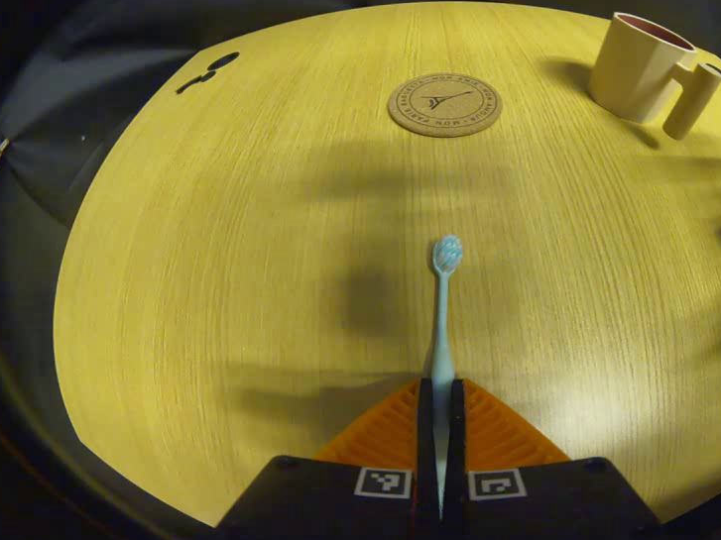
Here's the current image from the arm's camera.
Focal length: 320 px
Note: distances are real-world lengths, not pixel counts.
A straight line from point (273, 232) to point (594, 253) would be 195 millimeters long.
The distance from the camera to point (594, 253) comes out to 144 millimeters.
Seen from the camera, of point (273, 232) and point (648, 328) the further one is point (273, 232).
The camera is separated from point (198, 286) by 194 millimeters.
